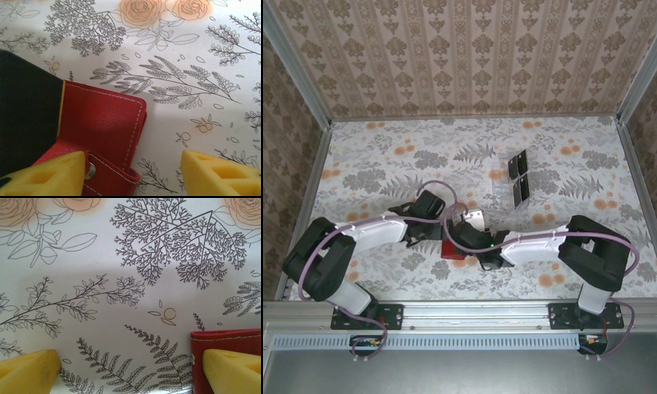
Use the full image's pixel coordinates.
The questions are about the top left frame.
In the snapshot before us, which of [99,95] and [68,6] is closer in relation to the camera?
[99,95]

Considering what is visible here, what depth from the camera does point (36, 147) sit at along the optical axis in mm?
77

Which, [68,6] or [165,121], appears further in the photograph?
[68,6]

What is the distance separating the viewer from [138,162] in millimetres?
110

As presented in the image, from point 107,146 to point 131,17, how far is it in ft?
0.353

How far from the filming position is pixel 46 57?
142mm

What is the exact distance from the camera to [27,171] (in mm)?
69

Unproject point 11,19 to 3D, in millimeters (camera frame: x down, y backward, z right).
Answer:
(-80, -159, -121)

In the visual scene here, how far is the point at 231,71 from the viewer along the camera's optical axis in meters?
0.114

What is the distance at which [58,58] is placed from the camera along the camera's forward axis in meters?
0.139

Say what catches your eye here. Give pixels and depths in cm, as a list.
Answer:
- dark card (25, 118): 6.6 cm

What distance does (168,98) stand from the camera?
0.116m

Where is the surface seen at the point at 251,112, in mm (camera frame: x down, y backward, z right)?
(10, -105, 80)

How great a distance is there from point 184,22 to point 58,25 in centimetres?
11.3

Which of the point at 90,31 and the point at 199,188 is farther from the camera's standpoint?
the point at 90,31

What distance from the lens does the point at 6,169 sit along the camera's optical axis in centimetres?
6.5

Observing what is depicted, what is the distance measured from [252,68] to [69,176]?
5.26 inches

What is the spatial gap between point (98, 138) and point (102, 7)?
0.116 m
